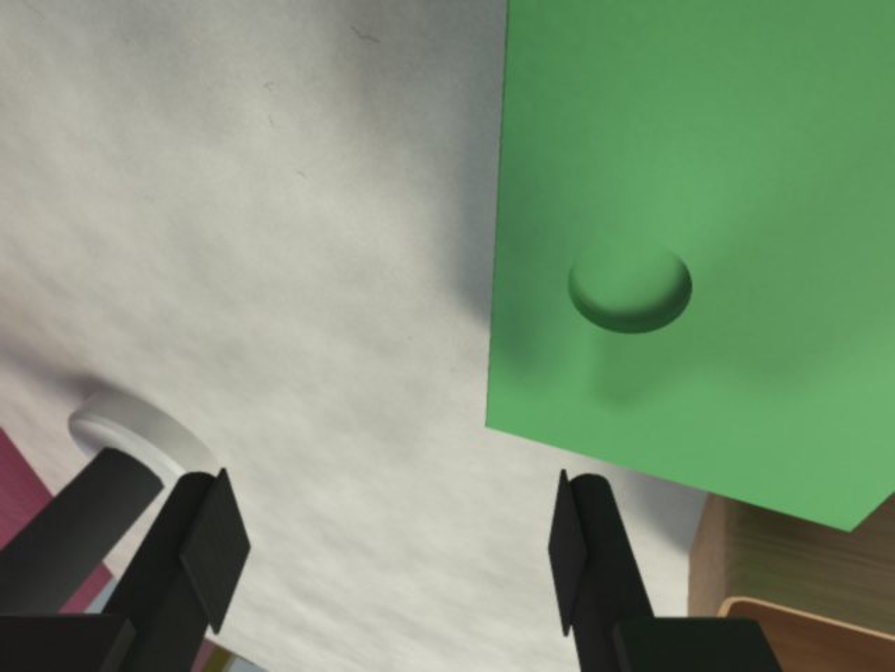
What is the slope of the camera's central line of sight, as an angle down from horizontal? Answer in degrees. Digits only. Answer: 43
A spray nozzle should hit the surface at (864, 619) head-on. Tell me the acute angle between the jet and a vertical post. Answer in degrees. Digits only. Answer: 89
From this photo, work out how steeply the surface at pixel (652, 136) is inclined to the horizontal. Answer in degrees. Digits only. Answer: 0
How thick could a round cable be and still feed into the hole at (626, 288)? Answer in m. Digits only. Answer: 0.02
